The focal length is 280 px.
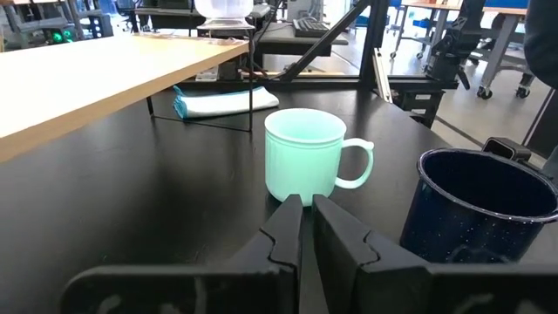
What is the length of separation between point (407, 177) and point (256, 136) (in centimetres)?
23.6

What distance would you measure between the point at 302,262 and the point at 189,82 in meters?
0.560

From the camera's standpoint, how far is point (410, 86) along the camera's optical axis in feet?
2.520

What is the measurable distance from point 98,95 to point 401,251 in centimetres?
21.4

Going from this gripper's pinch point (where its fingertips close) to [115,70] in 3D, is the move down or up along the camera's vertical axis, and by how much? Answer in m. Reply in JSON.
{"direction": "up", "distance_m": 0.101}

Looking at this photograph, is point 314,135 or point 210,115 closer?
point 314,135

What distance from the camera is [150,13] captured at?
1.029 metres

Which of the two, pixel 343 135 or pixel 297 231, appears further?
pixel 343 135

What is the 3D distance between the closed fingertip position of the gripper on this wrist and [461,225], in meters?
0.146

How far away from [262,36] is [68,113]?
98.4 cm

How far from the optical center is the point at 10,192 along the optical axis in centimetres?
31.9

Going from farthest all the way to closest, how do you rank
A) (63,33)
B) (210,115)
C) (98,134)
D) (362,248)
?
(63,33) > (210,115) > (98,134) > (362,248)

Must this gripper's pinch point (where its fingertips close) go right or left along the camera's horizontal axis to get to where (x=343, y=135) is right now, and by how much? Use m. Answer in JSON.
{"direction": "right", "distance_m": 0.052}

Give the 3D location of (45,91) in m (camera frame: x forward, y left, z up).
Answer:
(0.201, 0.170, 0.050)

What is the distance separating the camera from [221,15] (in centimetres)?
60.9

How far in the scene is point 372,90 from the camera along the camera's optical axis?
729 mm

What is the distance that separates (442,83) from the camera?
78.2 cm

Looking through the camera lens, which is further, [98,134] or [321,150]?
[98,134]

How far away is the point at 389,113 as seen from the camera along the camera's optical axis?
0.582 metres

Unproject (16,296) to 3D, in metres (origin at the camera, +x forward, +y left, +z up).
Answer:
(0.213, 0.201, -0.104)

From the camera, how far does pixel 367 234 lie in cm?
7.2

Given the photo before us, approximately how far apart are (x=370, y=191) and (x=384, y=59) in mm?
485

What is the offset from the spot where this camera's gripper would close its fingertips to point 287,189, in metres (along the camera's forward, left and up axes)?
(0.185, 0.004, -0.011)

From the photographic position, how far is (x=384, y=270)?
4.9 cm

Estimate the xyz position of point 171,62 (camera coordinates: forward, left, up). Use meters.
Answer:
(0.291, 0.114, 0.102)

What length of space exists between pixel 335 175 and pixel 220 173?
0.499 feet

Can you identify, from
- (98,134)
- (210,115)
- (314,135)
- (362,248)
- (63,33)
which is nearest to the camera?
(362,248)
